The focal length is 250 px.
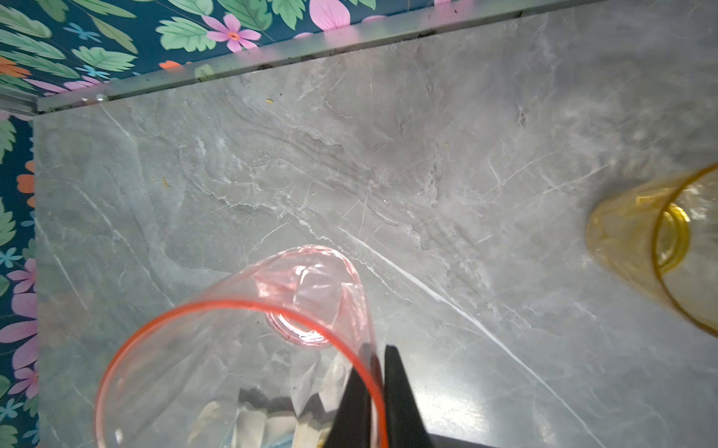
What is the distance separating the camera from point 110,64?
35.3 centimetres

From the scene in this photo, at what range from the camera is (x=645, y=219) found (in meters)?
0.13

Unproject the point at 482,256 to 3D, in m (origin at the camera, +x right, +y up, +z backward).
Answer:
(0.098, -0.034, -0.230)

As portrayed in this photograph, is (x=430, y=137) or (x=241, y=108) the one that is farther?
(x=241, y=108)

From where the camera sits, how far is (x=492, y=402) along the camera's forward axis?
0.749 feet

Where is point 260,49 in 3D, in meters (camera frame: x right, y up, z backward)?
(-0.145, 0.197, -0.315)

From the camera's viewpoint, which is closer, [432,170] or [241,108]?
[432,170]

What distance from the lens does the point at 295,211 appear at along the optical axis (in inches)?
11.17

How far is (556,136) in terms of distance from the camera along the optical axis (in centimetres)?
21.3

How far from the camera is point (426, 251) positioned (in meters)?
0.24

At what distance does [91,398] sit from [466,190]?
1.986 ft

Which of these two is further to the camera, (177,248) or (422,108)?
(177,248)

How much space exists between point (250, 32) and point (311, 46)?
0.07 m

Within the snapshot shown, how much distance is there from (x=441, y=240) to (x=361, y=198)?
0.09m

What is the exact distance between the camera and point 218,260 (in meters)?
0.32

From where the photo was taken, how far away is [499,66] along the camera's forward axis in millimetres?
225

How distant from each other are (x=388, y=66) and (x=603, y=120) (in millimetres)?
190

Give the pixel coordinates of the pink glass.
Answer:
(310, 279)
